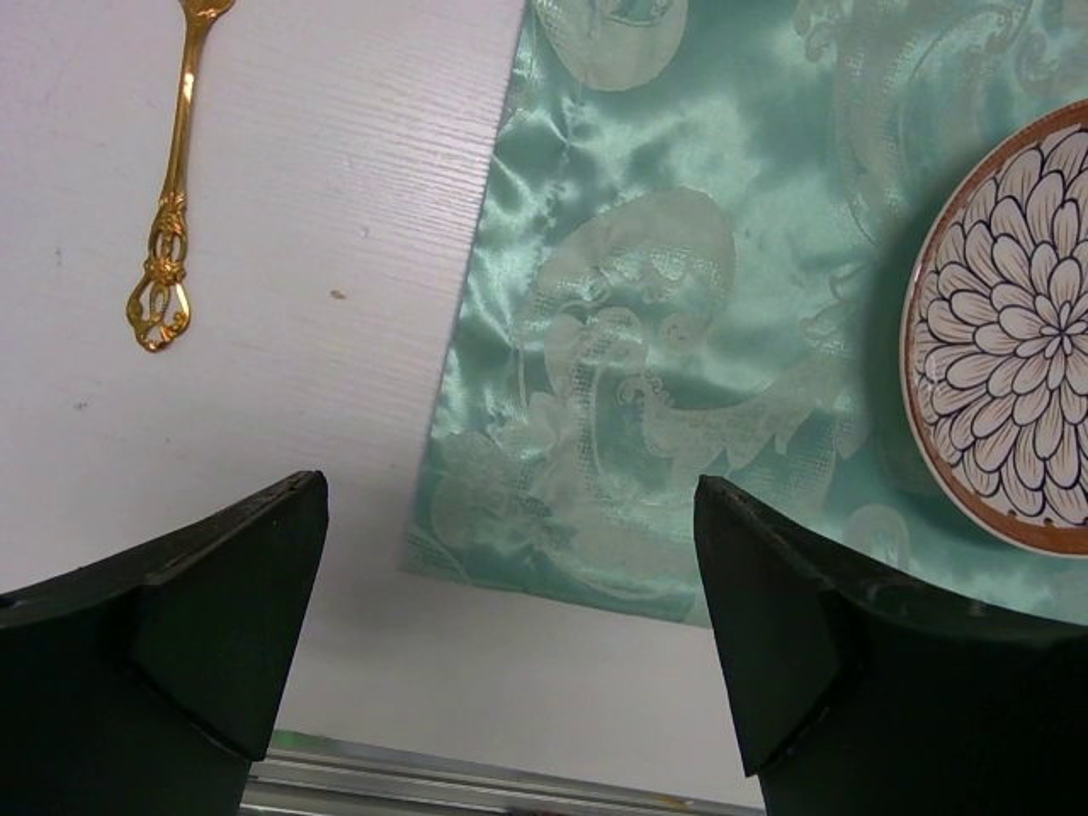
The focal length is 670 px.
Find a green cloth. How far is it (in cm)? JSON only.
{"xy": [723, 177], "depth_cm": 29.6}
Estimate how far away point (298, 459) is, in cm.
29.9
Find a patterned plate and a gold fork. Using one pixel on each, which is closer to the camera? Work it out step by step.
Patterned plate: pixel (995, 315), depth ≈ 31.5 cm
Gold fork: pixel (160, 284), depth ≈ 28.1 cm
Depths: 28.1 < 31.5
Closer: gold fork
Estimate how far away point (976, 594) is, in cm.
34.1
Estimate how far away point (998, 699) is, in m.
0.052
